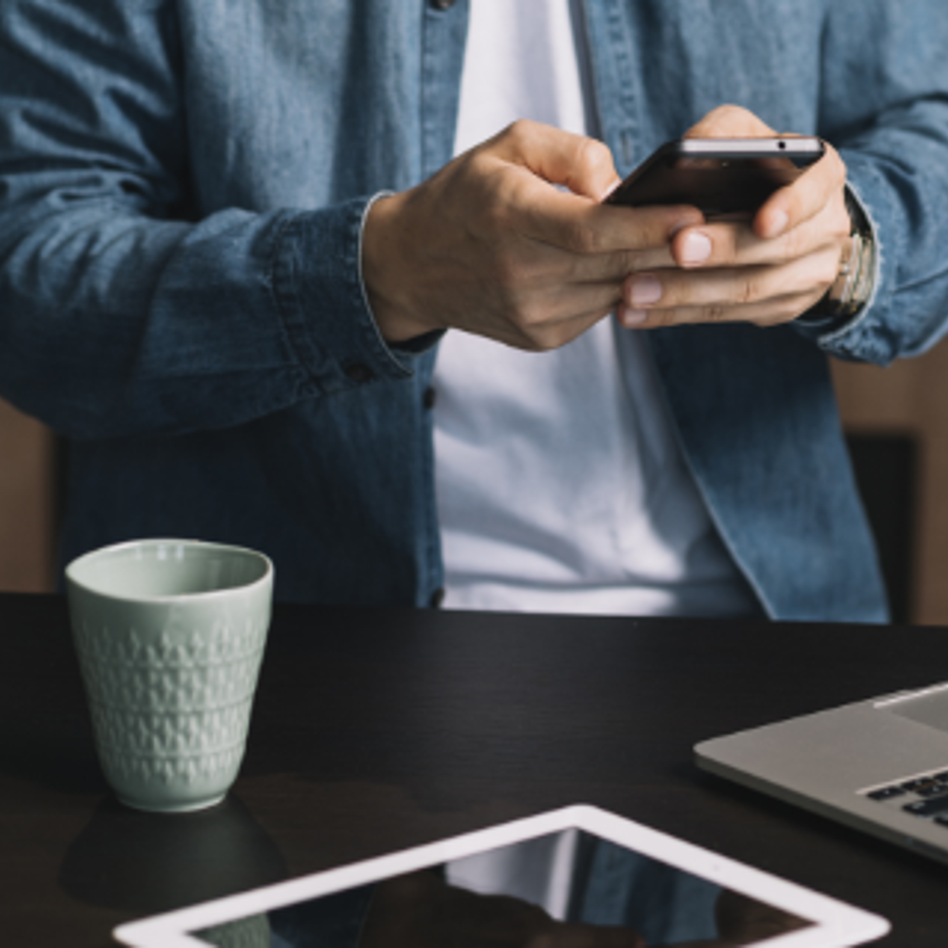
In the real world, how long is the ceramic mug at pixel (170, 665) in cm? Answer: 10 cm
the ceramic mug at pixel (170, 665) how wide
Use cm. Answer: 7 cm
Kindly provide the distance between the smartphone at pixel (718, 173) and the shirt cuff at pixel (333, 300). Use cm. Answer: 26 cm
